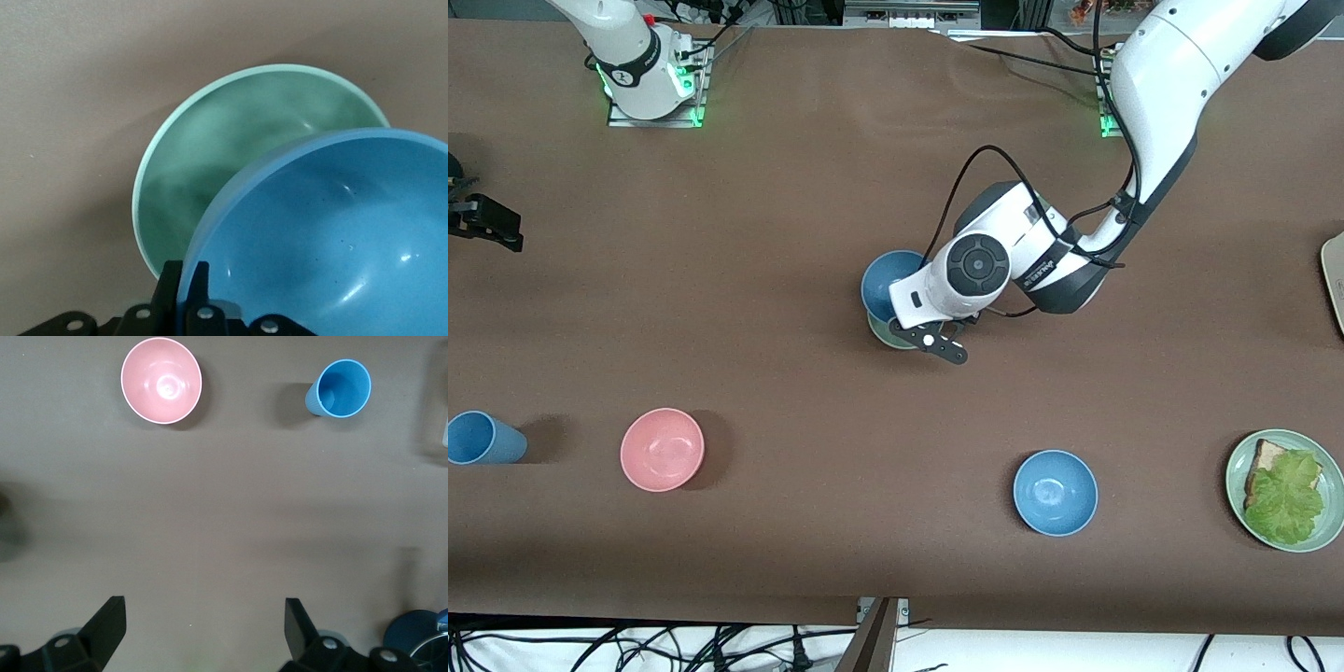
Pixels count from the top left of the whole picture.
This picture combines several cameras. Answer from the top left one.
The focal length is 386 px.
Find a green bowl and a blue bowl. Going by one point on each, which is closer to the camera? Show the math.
Green bowl: at (231, 141), depth ~ 21.5 cm
Blue bowl: at (365, 236), depth ~ 18.3 cm
Comparison: 18.3 < 21.5
Closer to the camera: blue bowl
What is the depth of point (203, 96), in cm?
19.6
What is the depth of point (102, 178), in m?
0.220
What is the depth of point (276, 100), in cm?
20.9
